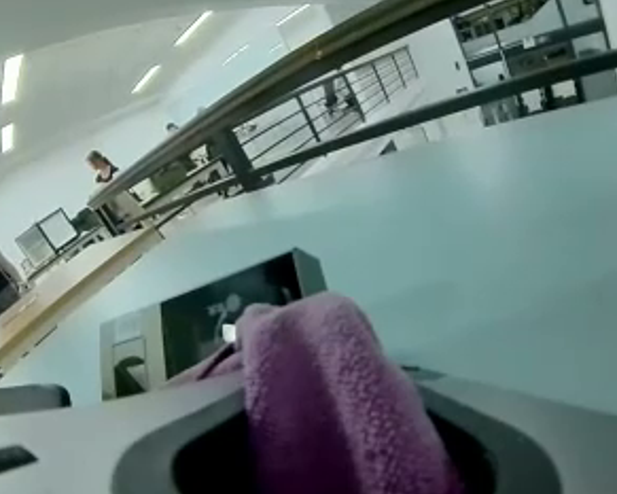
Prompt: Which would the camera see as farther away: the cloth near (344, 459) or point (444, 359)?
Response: The more distant is point (444, 359).

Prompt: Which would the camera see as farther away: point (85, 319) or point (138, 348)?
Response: The more distant is point (85, 319).

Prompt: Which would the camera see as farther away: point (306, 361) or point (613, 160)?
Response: The more distant is point (613, 160).

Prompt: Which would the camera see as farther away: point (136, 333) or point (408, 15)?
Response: The more distant is point (408, 15).

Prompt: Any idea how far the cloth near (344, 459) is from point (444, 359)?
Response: I'd say 13.7 cm.

